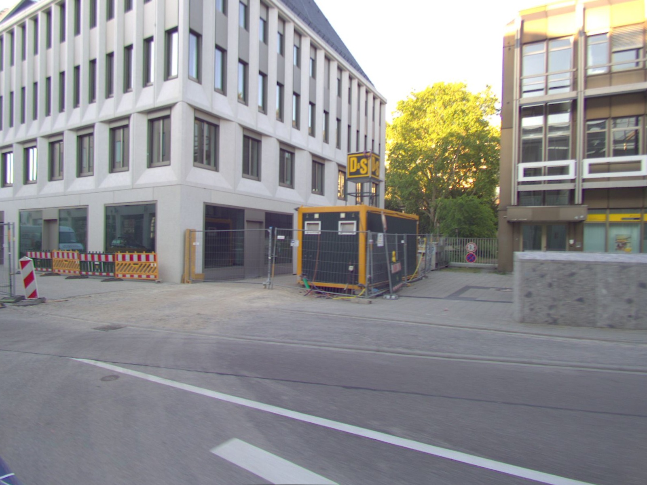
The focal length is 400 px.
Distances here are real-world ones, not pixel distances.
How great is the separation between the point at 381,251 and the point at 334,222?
183 centimetres

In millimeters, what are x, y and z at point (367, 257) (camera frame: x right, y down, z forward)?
(1364, 454, 12767)

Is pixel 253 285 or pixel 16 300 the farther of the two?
pixel 253 285

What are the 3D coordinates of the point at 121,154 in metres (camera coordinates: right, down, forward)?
(-8.60, -3.63, 16.60)

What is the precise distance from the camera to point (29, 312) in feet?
28.5

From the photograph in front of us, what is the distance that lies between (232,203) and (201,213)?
76.5 inches

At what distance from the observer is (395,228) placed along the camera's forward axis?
50.4 feet

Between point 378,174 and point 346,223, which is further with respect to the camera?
point 378,174

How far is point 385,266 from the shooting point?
1344 centimetres

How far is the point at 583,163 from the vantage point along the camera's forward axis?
61.4 feet

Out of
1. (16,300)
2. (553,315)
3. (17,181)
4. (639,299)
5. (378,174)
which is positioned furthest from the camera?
(17,181)

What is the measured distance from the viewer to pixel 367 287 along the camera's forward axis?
12.6 m

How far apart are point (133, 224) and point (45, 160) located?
81.8ft

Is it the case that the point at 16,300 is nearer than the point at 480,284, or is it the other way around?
the point at 16,300

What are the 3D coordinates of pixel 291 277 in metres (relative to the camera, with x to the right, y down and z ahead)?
(-1.58, 1.65, 19.49)

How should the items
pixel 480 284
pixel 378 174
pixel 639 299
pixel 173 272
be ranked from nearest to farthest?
1. pixel 639 299
2. pixel 173 272
3. pixel 378 174
4. pixel 480 284

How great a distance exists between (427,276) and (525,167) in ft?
22.4

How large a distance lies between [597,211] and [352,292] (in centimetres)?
1375

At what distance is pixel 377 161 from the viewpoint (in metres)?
15.8

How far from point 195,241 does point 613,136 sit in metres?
19.1

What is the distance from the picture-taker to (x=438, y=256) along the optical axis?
2253 centimetres

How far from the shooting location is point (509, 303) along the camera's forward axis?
11.4m

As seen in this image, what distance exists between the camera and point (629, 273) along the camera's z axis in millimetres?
7567
